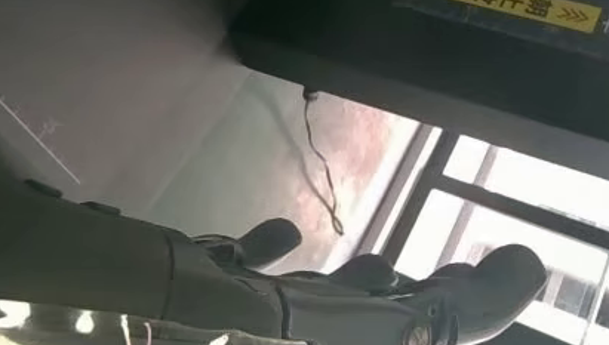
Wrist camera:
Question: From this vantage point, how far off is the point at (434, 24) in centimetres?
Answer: 35.3 centimeters

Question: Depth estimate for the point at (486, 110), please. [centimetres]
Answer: 32.4 centimeters

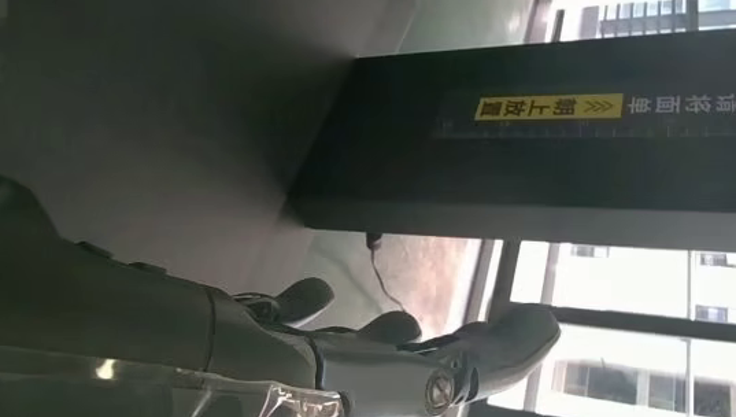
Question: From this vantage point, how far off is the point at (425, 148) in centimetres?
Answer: 36.9 centimeters

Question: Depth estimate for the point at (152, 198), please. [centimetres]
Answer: 30.0 centimeters

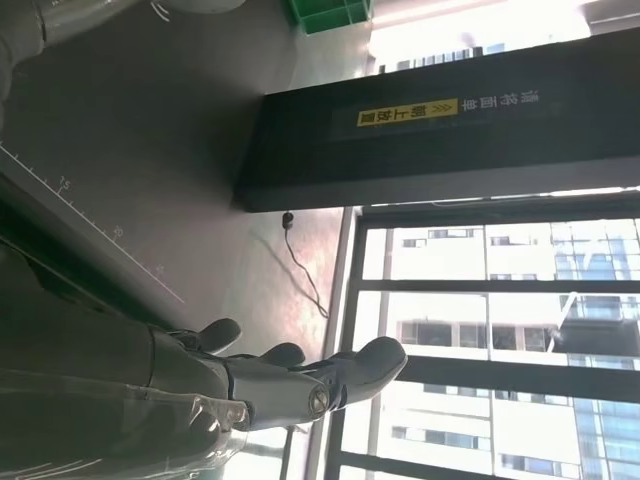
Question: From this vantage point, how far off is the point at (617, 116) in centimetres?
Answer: 33.7 centimeters

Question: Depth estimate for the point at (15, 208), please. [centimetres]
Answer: 21.4 centimeters

